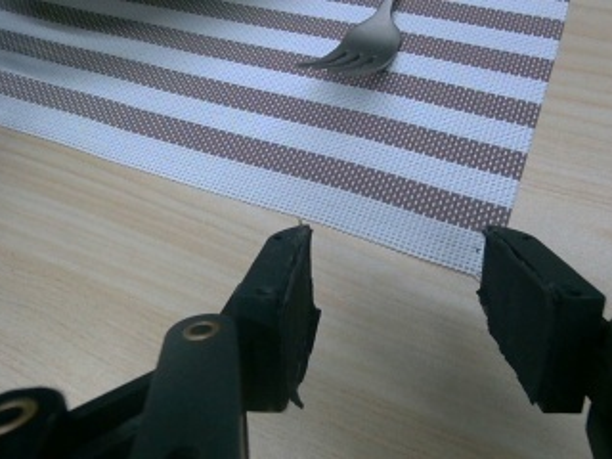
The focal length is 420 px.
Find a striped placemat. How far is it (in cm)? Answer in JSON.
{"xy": [159, 83], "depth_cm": 17.7}
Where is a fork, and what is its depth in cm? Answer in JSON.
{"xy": [366, 52], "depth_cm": 16.4}
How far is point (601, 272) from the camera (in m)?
0.125
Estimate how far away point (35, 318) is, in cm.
13.8
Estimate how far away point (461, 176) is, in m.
0.143
